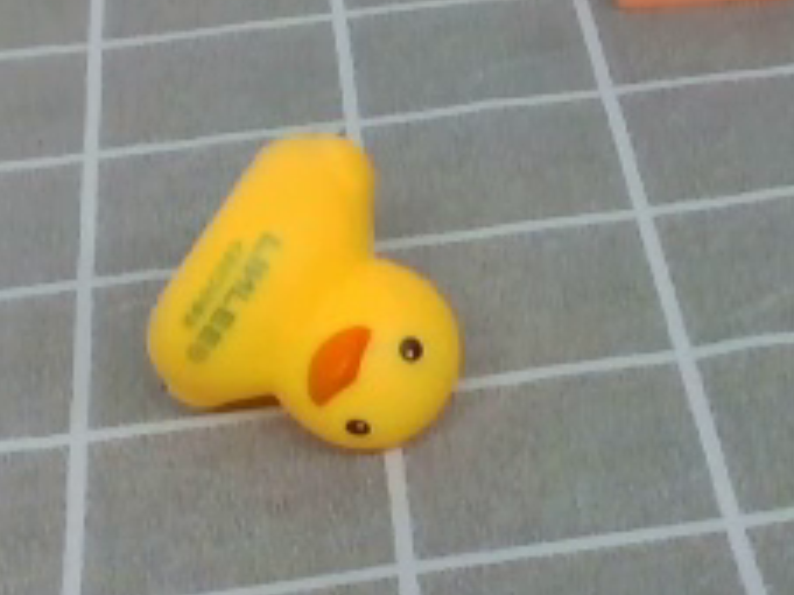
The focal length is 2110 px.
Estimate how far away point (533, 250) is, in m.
0.37
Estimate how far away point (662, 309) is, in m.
0.36
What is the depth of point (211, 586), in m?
0.31
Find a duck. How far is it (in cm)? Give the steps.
Location: (281, 309)
Edge pixels: (204, 229), (449, 398)
Apparent size = sqrt((449 - 204)^2 + (398 - 229)^2) = 298 px
Real size ≈ 4.5 cm
Depth = focal length * real size / apparent size = 2110 * 4.5 / 298 = 31.9 cm
